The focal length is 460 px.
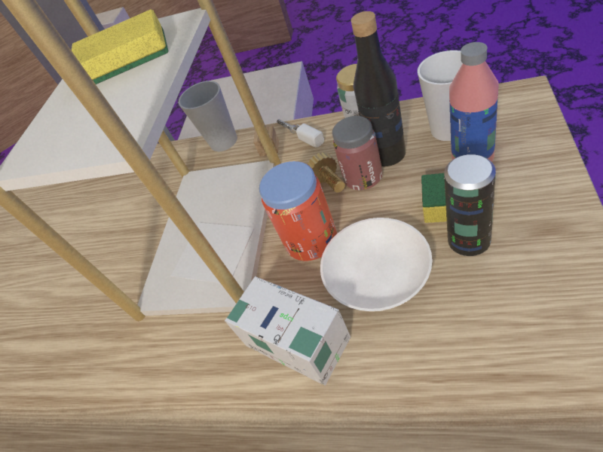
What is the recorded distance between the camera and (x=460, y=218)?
52.4cm

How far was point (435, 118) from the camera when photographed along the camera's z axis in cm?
69.0

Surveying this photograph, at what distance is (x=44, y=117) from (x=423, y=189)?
472 mm

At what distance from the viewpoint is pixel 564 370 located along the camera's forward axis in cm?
47.0

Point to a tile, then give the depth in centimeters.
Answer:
(223, 244), 69.0 centimeters

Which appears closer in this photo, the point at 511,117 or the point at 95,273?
the point at 95,273

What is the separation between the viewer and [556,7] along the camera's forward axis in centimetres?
236.3

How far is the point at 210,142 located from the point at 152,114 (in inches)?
15.64

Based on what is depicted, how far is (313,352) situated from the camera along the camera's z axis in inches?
18.85

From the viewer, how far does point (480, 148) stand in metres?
0.635

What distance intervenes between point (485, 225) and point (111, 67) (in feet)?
1.537

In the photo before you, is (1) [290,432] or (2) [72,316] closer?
(1) [290,432]

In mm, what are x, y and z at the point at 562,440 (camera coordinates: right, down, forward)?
(248, 204, 433)

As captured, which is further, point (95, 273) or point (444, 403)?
point (95, 273)

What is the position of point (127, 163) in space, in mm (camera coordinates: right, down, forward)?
(-158, -57, 415)

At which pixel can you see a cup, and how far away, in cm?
(209, 114), 79.2 cm

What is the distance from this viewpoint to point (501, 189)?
0.632m

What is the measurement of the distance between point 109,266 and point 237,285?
299 millimetres

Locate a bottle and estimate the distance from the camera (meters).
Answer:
[378,90], 0.615 meters

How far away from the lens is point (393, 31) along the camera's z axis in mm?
2648
